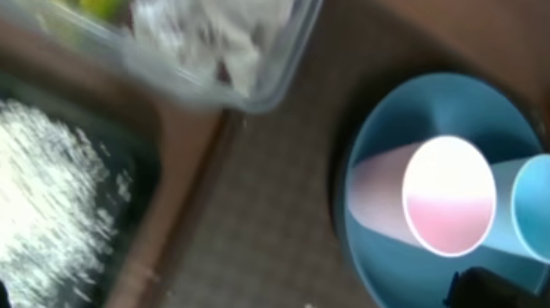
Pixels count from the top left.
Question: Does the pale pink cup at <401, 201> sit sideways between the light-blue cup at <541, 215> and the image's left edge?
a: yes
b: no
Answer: a

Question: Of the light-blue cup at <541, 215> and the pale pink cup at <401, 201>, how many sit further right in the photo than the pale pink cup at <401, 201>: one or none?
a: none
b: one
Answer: b

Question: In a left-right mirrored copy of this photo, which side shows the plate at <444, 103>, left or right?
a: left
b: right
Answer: a

